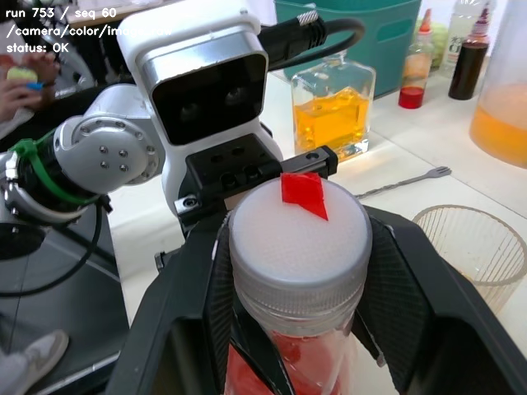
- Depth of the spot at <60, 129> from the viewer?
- approximately 0.208 m
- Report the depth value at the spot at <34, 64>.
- approximately 0.878 m
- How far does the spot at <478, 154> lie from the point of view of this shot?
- approximately 0.434 m
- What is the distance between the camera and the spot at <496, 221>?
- approximately 0.224 m
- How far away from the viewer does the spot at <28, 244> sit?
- approximately 0.254 m
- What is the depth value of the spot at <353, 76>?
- approximately 0.389 m
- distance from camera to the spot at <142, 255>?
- approximately 0.340 m
